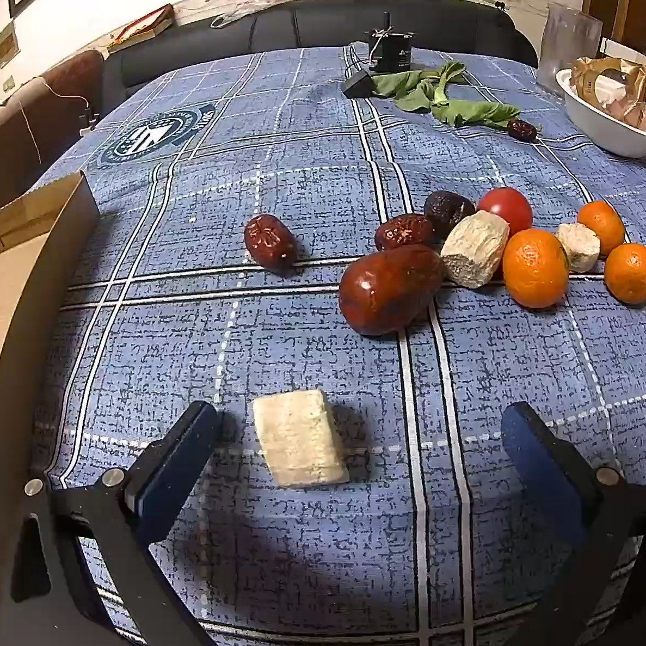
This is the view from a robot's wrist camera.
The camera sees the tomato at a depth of 0.148 metres.
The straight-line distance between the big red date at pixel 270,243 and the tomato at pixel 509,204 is 0.116 metres.
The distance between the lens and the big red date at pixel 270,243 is 0.144 metres.
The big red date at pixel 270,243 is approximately 0.021 metres in width.
